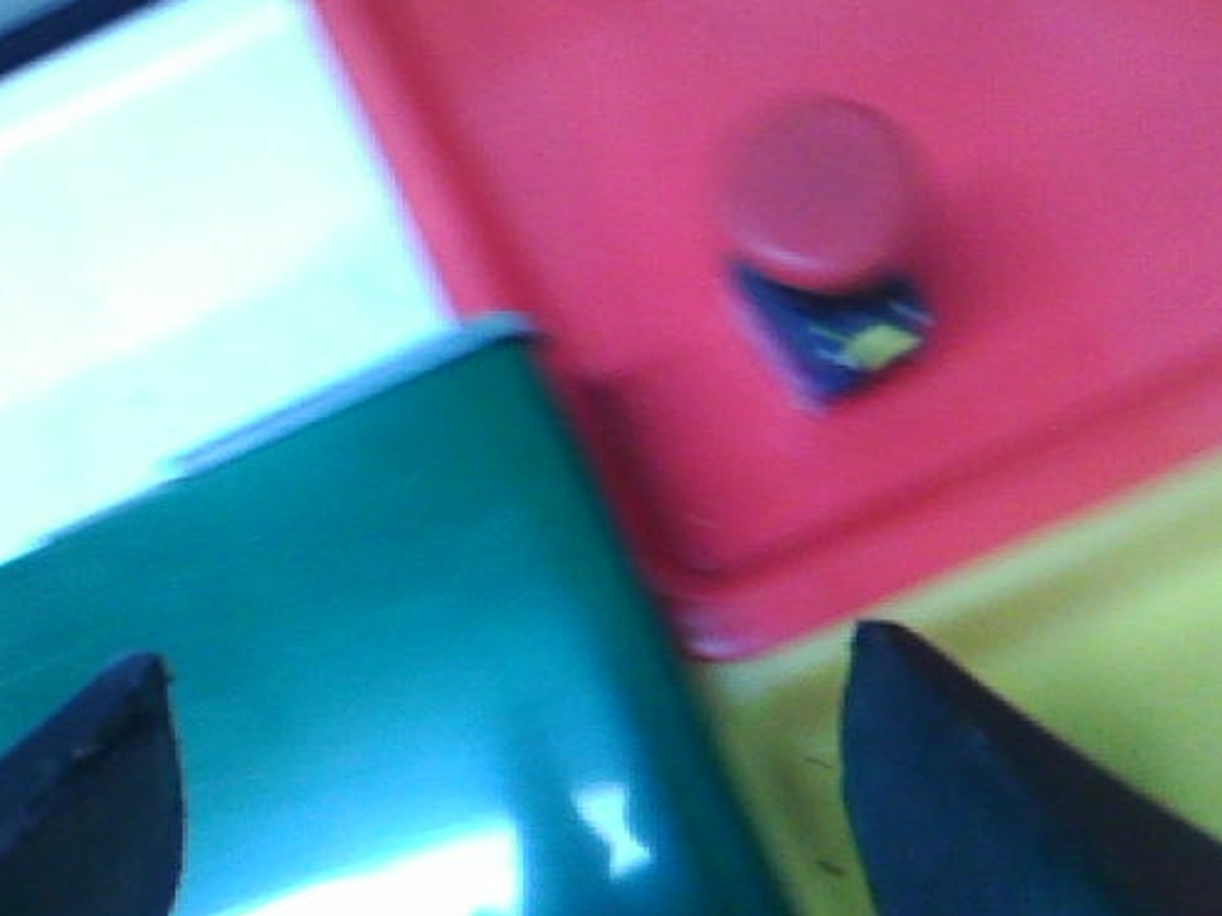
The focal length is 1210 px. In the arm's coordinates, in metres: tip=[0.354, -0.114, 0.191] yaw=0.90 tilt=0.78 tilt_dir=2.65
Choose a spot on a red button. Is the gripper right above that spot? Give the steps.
Red button: at (830, 196)
Spot straight below the gripper: (631, 816)
Error right in the image: about 0.045 m
Error up in the image: about 0.106 m
Image right, in the arm's axes = (cos(yaw), sin(yaw)) = (cos(0.90), sin(0.90)) = (0.622, 0.783)
Image up, in the arm's axes = (-sin(yaw), cos(yaw)) = (-0.783, 0.622)
Move = error right * image right + error up * image up = 0.045 * (0.622, 0.783) + 0.106 * (-0.783, 0.622) = (-0.055, 0.101) m
Goal = tip + move = (0.354, -0.114) + (-0.055, 0.101) = (0.299, -0.013) m
Distance to move = sqrt((-0.055)^2 + 0.101^2) = 0.115 m
Lined up (within 0.02 m)? 0.115 >= 0.02, so no
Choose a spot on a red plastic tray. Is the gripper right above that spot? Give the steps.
Red plastic tray: at (566, 16)
Spot straight below the gripper: (631, 816)
Error right in the image: about -0.010 m
Error up in the image: about 0.215 m
Image right, in the arm's axes = (cos(yaw), sin(yaw)) = (cos(0.90), sin(0.90)) = (0.622, 0.783)
Image up, in the arm's axes = (-sin(yaw), cos(yaw)) = (-0.783, 0.622)
Move = error right * image right + error up * image up = -0.010 * (0.622, 0.783) + 0.215 * (-0.783, 0.622) = (-0.175, 0.126) m
Goal = tip + move = (0.354, -0.114) + (-0.175, 0.126) = (0.179, 0.012) m
Distance to move = sqrt((-0.175)^2 + 0.126^2) = 0.216 m
Lined up (within 0.02 m)? 0.216 >= 0.02, so no
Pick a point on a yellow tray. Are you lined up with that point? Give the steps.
Yellow tray: at (1136, 625)
Spot straight below the gripper: (631, 816)
Error right in the image: about 0.106 m
Error up in the image: about 0.041 m
Image right, in the arm's axes = (cos(yaw), sin(yaw)) = (cos(0.90), sin(0.90)) = (0.622, 0.783)
Image up, in the arm's axes = (-sin(yaw), cos(yaw)) = (-0.783, 0.622)
Move = error right * image right + error up * image up = 0.106 * (0.622, 0.783) + 0.041 * (-0.783, 0.622) = (0.034, 0.108) m
Goal = tip + move = (0.354, -0.114) + (0.034, 0.108) = (0.388, -0.006) m
Distance to move = sqrt(0.034^2 + 0.108^2) = 0.113 m
Lined up (within 0.02 m)? 0.113 >= 0.02, so no
